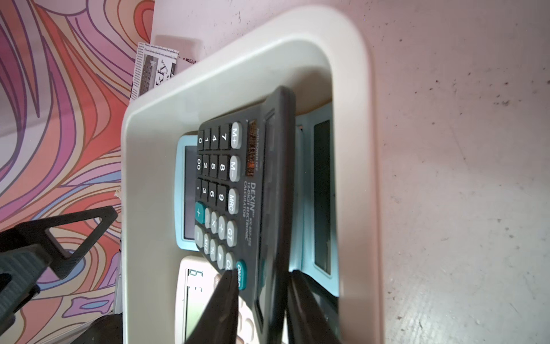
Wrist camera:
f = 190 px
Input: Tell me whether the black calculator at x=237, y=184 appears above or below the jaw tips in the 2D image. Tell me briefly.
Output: In the 2D image, the black calculator at x=237, y=184 is above the jaw tips.
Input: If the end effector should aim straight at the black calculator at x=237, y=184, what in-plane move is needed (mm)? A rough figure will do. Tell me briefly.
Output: You'd go 18 mm to the left and 28 mm up.
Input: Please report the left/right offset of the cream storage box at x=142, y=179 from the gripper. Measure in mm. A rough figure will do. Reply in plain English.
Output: Roughly 120 mm to the left for the cream storage box at x=142, y=179.
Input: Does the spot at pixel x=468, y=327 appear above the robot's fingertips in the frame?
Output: No.
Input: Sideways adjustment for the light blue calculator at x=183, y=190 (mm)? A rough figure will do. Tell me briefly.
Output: Something like 87 mm to the left.
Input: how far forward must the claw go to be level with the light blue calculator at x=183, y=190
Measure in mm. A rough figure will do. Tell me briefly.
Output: 109 mm from the fingertips.
